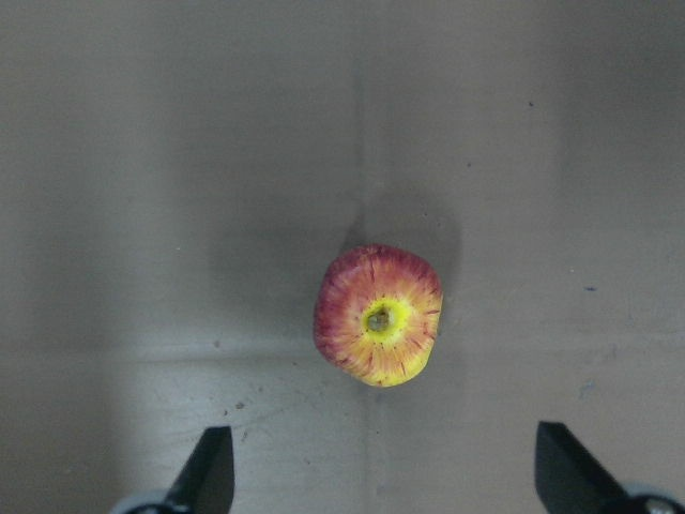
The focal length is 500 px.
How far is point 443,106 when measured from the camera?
28.3 cm

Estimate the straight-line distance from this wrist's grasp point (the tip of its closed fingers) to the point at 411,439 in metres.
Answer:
0.155

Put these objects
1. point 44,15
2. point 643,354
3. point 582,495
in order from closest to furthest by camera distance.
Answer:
1. point 582,495
2. point 44,15
3. point 643,354

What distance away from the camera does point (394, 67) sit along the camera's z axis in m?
0.280

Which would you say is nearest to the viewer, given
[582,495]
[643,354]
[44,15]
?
[582,495]

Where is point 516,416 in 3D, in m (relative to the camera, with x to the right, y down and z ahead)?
(0.105, 0.096, 0.302)

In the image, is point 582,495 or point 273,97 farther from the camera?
point 273,97

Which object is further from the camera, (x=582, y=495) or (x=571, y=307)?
(x=571, y=307)

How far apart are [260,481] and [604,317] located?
0.230 metres

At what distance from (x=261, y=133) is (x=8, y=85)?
146 millimetres

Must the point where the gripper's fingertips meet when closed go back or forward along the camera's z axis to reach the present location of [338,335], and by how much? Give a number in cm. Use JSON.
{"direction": "forward", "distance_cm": 7.2}

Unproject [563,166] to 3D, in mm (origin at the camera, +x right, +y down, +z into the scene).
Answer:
(127, -53, 287)

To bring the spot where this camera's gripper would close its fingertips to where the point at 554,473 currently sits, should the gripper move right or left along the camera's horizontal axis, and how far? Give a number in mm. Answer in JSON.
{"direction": "right", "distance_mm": 44}

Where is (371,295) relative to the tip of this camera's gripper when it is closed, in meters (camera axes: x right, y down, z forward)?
(0.001, -0.041, 0.073)

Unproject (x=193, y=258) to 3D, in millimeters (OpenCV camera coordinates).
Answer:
(-88, 0, 291)

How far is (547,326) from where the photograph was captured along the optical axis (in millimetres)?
297

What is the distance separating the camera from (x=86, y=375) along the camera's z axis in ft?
0.977

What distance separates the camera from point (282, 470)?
0.997 feet

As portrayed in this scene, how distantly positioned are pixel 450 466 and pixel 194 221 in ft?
0.702

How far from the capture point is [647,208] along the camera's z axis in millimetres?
290

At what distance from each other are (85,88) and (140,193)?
0.066 meters

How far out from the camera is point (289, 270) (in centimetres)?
29.2

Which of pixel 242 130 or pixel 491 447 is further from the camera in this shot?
pixel 491 447

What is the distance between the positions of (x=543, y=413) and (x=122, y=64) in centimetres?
32.1

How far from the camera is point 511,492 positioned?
0.307 meters

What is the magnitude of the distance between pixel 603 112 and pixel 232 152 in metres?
0.213

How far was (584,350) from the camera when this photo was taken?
299 mm
